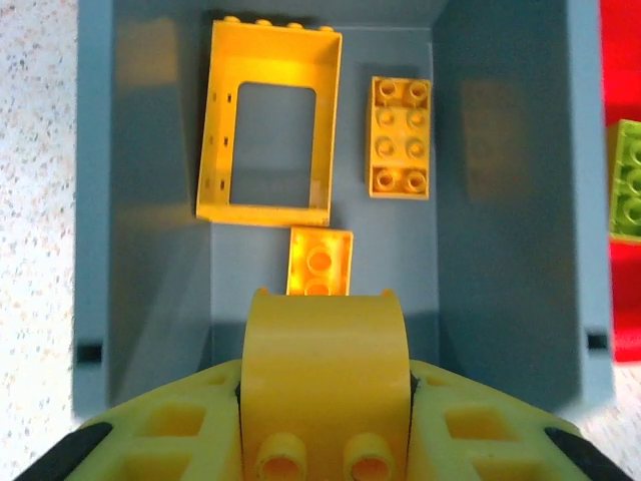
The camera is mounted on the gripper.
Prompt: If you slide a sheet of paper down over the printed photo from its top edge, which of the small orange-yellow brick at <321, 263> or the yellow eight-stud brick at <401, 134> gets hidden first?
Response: the yellow eight-stud brick

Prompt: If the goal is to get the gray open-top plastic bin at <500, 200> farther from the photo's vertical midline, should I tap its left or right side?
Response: left

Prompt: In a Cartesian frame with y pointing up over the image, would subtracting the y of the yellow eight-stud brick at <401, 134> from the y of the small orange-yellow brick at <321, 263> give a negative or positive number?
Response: negative

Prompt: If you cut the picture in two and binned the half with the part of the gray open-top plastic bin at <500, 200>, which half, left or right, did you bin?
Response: right

